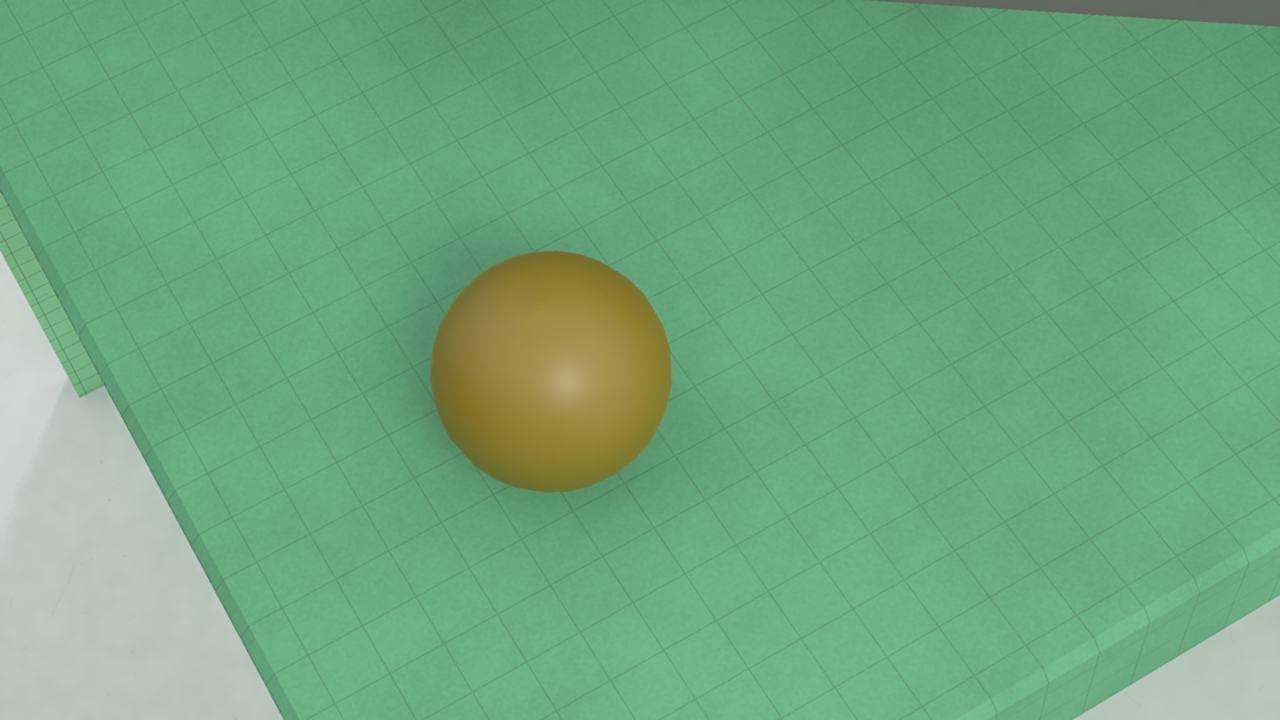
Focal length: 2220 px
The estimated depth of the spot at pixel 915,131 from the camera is 0.41 metres.
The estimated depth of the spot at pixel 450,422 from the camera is 0.36 metres.
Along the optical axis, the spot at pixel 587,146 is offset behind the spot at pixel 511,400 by 0.07 metres.
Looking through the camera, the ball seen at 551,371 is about 0.35 metres away.
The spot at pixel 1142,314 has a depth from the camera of 0.39 metres.
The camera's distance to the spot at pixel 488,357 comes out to 0.35 metres.
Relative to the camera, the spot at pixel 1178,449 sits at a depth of 0.37 metres.
